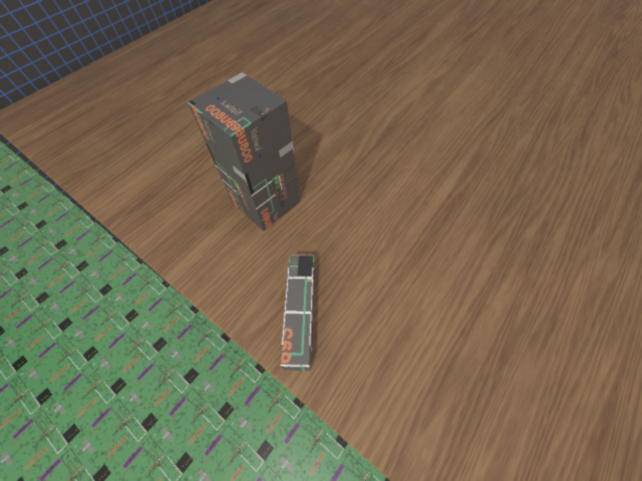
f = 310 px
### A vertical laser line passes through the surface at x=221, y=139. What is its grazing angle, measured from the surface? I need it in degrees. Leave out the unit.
0

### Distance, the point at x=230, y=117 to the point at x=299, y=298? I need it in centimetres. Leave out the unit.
17.8

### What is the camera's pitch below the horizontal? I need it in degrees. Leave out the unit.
60

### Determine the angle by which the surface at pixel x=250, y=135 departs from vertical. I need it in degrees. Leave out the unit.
0

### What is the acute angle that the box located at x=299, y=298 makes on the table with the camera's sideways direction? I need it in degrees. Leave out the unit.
89

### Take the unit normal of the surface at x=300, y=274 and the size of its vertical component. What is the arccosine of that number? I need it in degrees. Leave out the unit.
0

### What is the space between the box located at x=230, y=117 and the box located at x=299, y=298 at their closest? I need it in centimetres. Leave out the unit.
6.1

